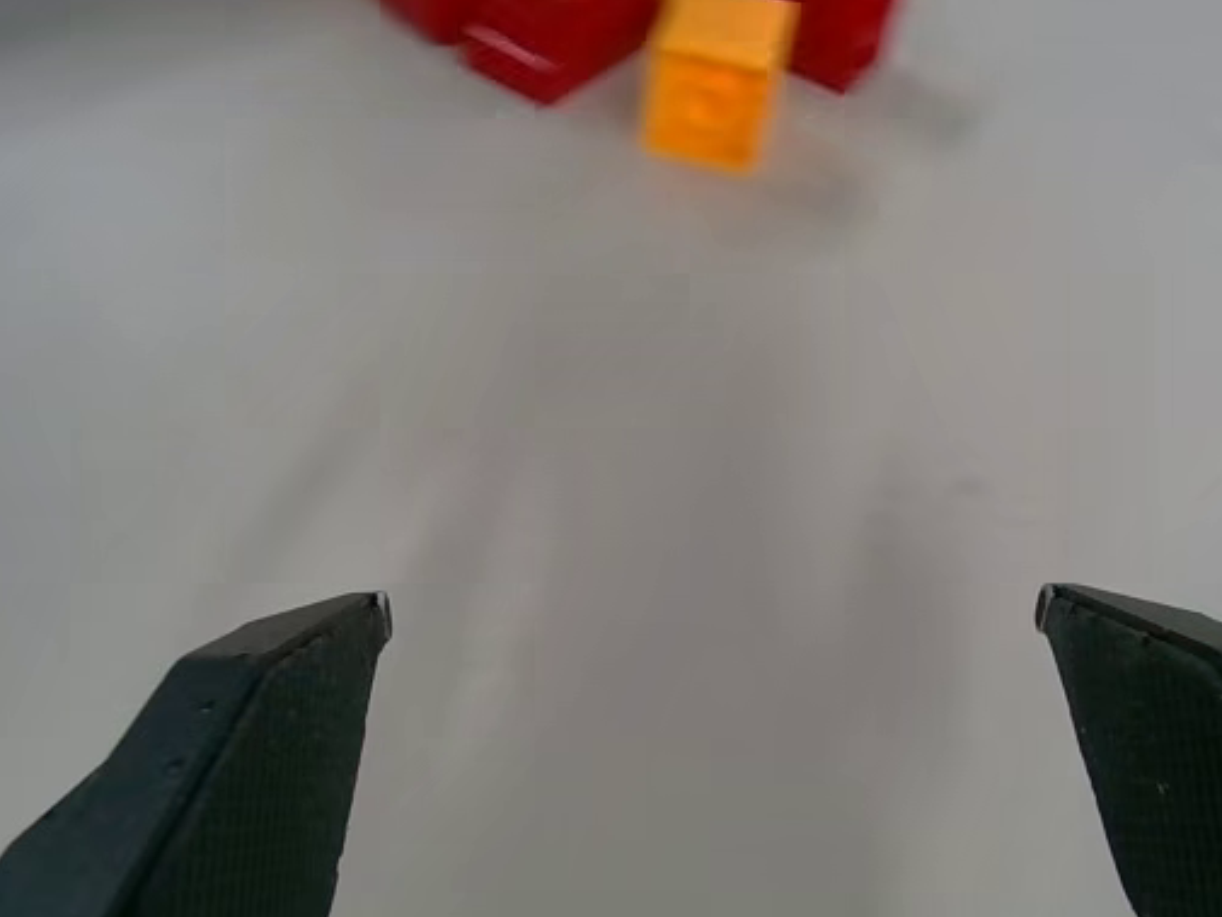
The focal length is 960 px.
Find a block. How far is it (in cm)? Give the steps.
Location: (724, 37)
Edge pixels: (652, 60), (777, 91)
Apparent size = √((777 - 652)² + (91 - 60)²) = 129 px
Actual size ≈ 3.2 cm
Distance = focal length × actual size / apparent size = 960 × 3.2 / 129 = 23.8 cm
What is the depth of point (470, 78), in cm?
26.0
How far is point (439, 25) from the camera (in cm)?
26.1
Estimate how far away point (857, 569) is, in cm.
18.1
